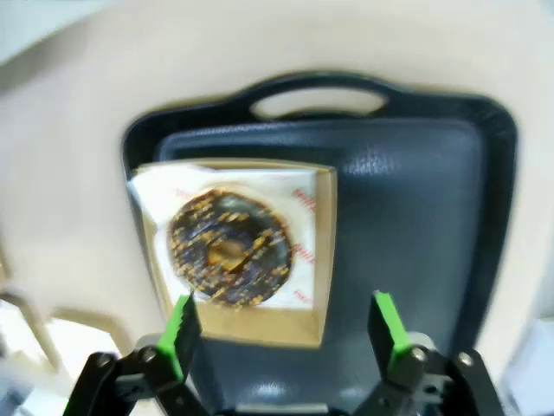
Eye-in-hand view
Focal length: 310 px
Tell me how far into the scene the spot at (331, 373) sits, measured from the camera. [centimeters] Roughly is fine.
30 centimeters.
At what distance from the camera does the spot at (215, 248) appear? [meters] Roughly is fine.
0.21 meters.
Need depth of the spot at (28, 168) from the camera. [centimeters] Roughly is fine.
25 centimeters.
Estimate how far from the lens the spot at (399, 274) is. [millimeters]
242 millimeters.
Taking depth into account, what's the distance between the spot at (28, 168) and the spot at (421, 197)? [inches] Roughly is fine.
14 inches.
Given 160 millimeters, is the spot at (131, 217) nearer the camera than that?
No.
